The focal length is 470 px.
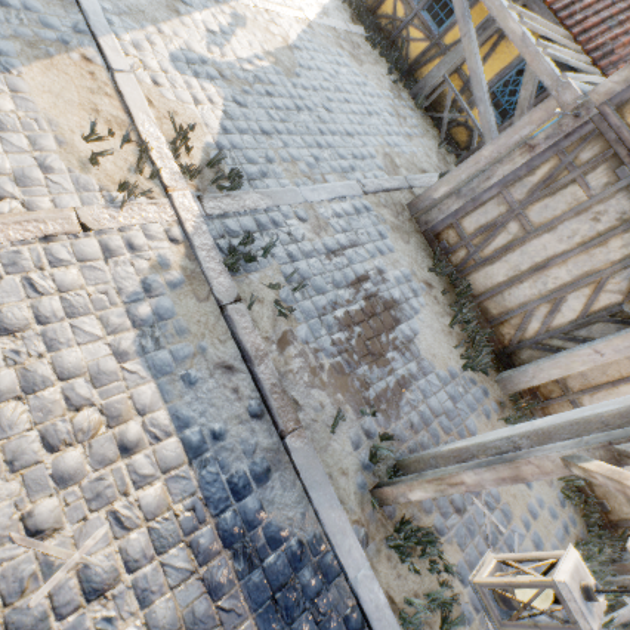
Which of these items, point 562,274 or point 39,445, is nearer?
point 39,445

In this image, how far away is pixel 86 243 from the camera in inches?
168

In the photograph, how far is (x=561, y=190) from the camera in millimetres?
6586

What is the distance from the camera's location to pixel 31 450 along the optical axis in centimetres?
341

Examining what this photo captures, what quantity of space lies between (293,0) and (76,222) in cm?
749

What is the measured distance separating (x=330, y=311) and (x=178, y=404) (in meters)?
2.36

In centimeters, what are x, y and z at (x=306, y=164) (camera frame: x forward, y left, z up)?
(691, 14, 228)

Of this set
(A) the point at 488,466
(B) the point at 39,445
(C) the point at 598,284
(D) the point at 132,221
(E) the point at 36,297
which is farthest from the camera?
(C) the point at 598,284

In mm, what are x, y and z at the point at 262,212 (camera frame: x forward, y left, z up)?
(5907, 686, 1334)

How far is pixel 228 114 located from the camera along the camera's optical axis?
6.28 metres

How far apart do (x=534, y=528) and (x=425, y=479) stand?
2.90m

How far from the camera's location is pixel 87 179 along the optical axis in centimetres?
452

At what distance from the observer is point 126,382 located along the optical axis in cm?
402

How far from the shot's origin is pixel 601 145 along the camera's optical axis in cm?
615

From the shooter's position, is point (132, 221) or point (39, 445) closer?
point (39, 445)

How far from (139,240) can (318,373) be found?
2416 mm

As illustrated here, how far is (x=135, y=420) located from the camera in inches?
156

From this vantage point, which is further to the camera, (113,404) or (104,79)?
(104,79)

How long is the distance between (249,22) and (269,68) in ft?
3.48

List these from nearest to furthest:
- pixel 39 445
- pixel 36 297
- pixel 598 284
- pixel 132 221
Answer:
pixel 39 445 → pixel 36 297 → pixel 132 221 → pixel 598 284

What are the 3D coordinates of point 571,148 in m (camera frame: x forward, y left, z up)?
(6.36, -3.38, 2.24)

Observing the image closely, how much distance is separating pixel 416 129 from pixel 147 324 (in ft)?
25.3

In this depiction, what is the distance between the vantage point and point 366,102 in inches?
352
